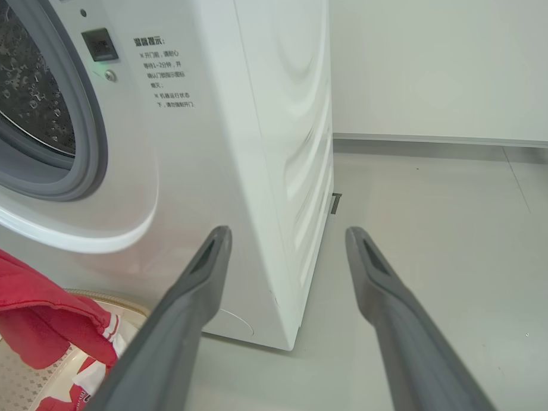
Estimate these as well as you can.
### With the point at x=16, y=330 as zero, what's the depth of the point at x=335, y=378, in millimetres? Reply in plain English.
It's 172 mm farther away.

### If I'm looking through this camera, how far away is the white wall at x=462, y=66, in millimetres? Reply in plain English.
Maybe 694 mm.

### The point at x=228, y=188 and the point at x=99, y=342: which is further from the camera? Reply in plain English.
The point at x=99, y=342, by depth.

